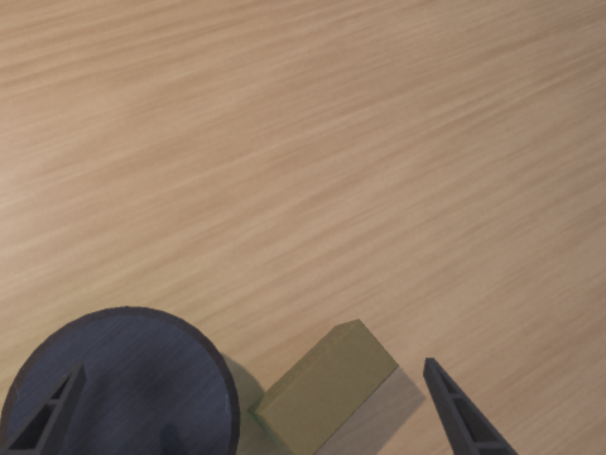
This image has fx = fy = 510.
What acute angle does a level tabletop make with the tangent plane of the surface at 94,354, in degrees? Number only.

0

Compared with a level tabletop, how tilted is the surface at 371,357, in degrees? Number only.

0

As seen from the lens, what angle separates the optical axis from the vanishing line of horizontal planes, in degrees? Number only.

67

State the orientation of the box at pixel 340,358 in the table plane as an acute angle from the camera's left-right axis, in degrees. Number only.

43

